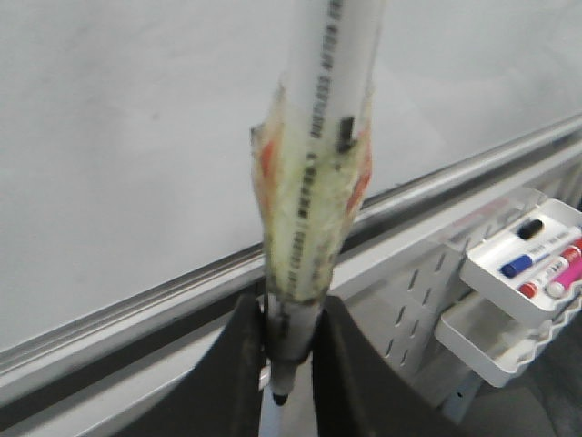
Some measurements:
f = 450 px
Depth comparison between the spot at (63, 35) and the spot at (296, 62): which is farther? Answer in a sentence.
That would be the spot at (63, 35).

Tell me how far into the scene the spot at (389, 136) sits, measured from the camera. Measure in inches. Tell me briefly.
Roughly 9.1 in from the viewpoint.

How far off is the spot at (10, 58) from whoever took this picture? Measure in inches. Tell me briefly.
Around 4.2 in.

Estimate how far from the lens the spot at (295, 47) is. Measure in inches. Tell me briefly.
Maybe 2.8 in.

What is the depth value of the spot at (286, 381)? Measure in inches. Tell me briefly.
Close to 4.5 in.

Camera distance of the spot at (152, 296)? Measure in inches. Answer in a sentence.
I'd estimate 6.9 in.

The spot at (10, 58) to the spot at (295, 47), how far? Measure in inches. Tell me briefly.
Around 3.0 in.

